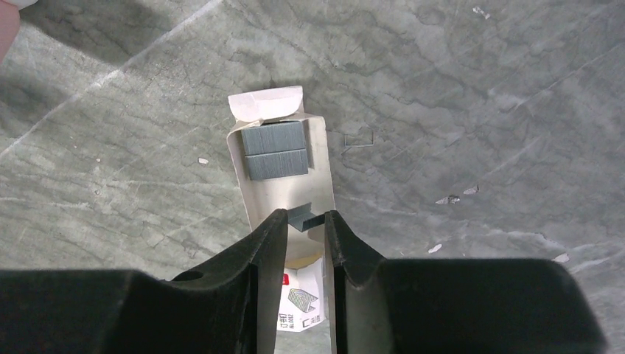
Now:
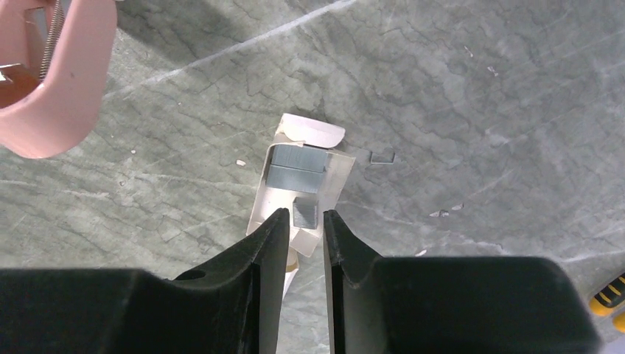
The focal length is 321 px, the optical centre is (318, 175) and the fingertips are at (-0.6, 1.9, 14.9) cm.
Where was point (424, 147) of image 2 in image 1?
[409, 121]
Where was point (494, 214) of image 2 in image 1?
[524, 196]
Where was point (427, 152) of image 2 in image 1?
[414, 127]
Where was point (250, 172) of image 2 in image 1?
[215, 170]
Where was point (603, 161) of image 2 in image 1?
out of view
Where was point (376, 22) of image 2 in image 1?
out of view
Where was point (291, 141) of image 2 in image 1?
[247, 123]
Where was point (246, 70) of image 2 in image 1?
[182, 60]
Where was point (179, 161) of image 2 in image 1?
[143, 165]
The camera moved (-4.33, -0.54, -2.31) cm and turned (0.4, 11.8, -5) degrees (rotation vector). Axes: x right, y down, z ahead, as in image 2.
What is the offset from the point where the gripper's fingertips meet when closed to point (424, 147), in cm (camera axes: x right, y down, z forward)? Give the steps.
Match in image 1: (409, 121)
Lens distortion: small
Corrected for the turn = (409, 121) rotated by (-0.4, -11.8, 5) degrees = (345, 130)
Parallax in x = 345 - 424 = -79 px
Pixels from centre = 345 - 318 = 27 px
Depth = (focal length × move right - pixels from centre × move ahead) / parallax = (321 × (-4.33) - 27 × (-2.31)) / (-79) = (-1389.93 - (-62.37)) / (-79) = -1327.56 / (-79) = 16.8 cm
Right of the camera = (x - centre x) × depth / focal length = (424 - 318) × 16.8 / 321 = 5.5 cm
Down from the camera = (y - centre y) × depth / focal length = (147 - 175) × 16.8 / 321 = -1.5 cm
Offset = (right, down, depth) - fingertips = (5.5, -1.5, 16.8) - (-0.6, 1.9, 14.9) = (6.1, -3.4, 1.9) cm
Between the fingers? no
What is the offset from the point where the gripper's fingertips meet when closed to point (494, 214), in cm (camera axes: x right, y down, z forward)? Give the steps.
Match in image 1: (524, 196)
Lens distortion: small
Corrected for the turn = (524, 196) rotated by (-0.4, -11.8, 5) degrees = (438, 209)
Parallax in x = 438 - 494 = -56 px
Pixels from centre = 438 - 318 = 120 px
Depth = (focal length × move right - pixels from centre × move ahead) / parallax = (321 × (-4.33) - 120 × (-2.31)) / (-56) = (-1389.93 - (-277.2)) / (-56) = -1112.73 / (-56) = 19.9 cm
Right of the camera ≈ 11.1 cm
Down from the camera ≈ 2.5 cm
Offset = (right, down, depth) - fingertips = (11.1, 2.5, 19.9) - (-0.6, 1.9, 14.9) = (11.7, 0.6, 5.0) cm
Between the fingers? no
